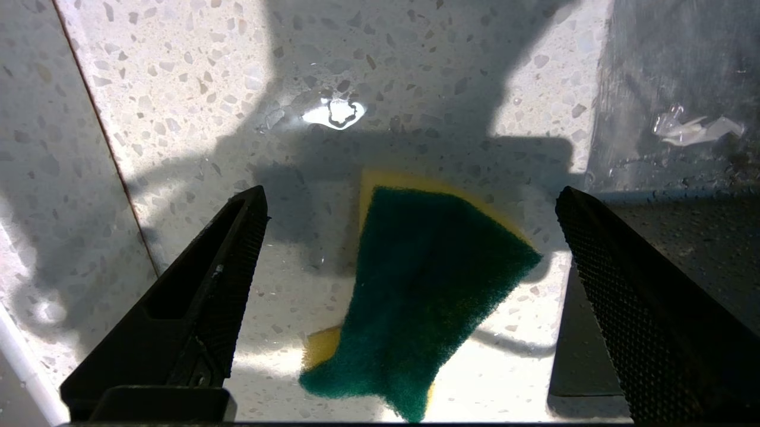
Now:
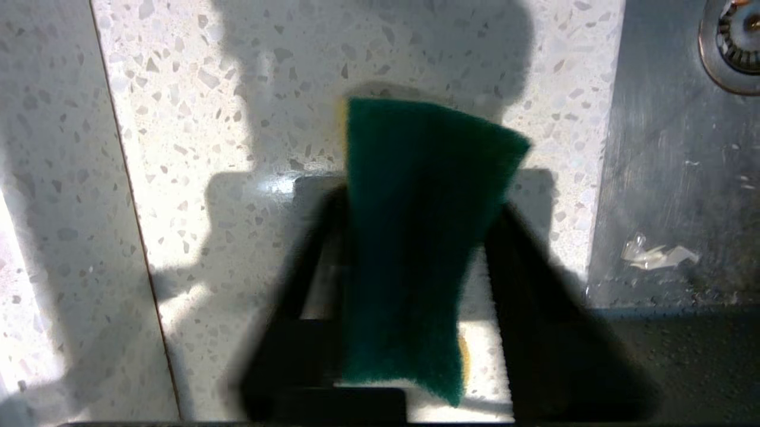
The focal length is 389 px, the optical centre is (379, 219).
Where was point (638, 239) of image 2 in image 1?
[673, 110]
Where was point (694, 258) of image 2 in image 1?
[739, 131]
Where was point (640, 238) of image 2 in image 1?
[675, 109]
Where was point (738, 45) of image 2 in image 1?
out of view
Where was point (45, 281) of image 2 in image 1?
out of view
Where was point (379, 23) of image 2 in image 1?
out of view
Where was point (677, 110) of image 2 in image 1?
out of view
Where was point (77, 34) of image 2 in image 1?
out of view
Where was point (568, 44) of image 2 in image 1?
out of view
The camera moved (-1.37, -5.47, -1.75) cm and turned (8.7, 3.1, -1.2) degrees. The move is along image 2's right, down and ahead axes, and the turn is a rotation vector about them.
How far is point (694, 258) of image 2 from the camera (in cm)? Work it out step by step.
Same point in image 1: (739, 131)
Lens distortion: small
Without the rotation = (739, 131) rotated by (-8.7, -3.1, 1.2) degrees = (696, 201)
Parallax in y = 201 - 258 = -57 px
Pixels from centre = 201 - 219 = -18 px
Depth = (focal length * move down - pixels from centre * move ahead) / parallax = (389 * (-5.47) - (-18) * (-1.75)) / (-57) = (-2127.83 - 31.5) / (-57) = -2159.33 / (-57) = 37.9 cm
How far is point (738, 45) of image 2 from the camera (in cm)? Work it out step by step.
Same point in image 1: out of view, so can't triangulate
Depth ≈ 32.4 cm
